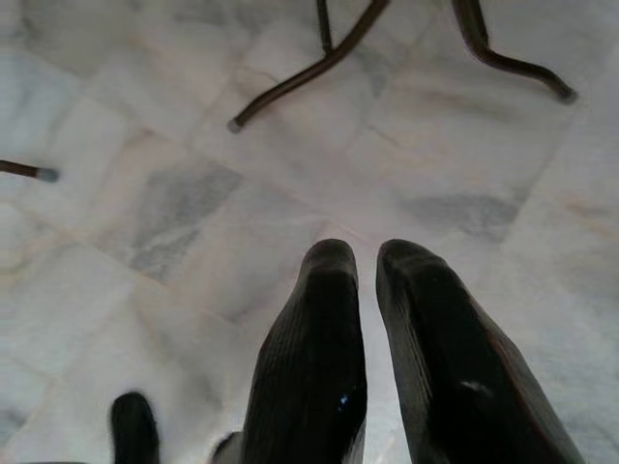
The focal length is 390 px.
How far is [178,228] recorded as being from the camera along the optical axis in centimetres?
72.9

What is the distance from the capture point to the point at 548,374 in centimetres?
61.9

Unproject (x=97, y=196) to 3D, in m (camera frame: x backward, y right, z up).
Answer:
(-0.778, -0.428, 0.065)

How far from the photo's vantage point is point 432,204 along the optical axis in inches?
27.68

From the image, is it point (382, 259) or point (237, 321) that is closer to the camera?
point (382, 259)

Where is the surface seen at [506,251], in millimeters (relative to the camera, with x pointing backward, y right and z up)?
(-671, 341, -39)

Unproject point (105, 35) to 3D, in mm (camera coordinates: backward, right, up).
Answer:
(-867, -459, 437)

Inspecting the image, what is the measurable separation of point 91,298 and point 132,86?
456 mm

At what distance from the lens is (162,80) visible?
836mm

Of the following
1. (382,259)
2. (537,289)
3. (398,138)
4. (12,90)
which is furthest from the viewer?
(12,90)

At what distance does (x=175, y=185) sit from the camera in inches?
29.95

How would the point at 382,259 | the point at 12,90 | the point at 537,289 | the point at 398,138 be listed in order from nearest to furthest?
the point at 382,259 → the point at 537,289 → the point at 398,138 → the point at 12,90

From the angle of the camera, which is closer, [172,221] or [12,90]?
[172,221]

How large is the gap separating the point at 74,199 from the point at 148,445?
0.491 m

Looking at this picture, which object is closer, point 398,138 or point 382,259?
point 382,259

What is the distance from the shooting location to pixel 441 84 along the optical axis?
79.2 centimetres

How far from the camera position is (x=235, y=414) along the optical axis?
63.6 centimetres

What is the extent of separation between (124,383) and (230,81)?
61.8 cm

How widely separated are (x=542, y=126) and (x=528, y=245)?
25.7 cm

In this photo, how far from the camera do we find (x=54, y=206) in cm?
78.5

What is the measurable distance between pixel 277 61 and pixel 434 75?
33.1 cm

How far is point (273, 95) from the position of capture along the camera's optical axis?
27.02 inches

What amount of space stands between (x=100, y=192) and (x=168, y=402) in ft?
1.411
